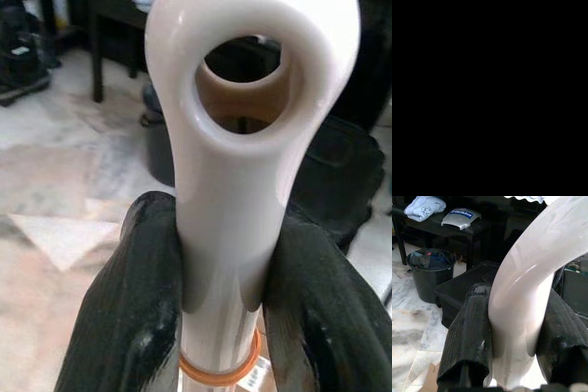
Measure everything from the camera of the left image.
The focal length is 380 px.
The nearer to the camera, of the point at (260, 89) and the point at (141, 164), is the point at (260, 89).
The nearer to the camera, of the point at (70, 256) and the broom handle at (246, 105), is the broom handle at (246, 105).
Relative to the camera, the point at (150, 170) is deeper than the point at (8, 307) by 34.5 centimetres.
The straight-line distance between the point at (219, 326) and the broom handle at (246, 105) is 5.4 centimetres.
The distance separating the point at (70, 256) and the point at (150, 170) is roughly 37.3 centimetres.
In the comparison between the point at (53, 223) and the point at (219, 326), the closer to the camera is the point at (219, 326).
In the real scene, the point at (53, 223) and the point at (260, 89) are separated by 102.6 centimetres, point to point.
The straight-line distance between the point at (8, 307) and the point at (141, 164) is 57.6 centimetres.
